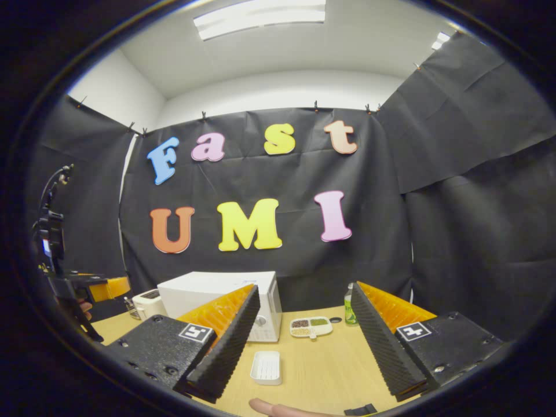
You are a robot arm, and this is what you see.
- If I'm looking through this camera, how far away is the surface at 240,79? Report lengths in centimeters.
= 171.4
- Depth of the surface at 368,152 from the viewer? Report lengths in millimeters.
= 969
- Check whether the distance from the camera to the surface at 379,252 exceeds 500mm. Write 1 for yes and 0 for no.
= 1
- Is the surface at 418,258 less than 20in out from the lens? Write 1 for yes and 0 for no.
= 0
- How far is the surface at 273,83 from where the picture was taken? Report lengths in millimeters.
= 1619
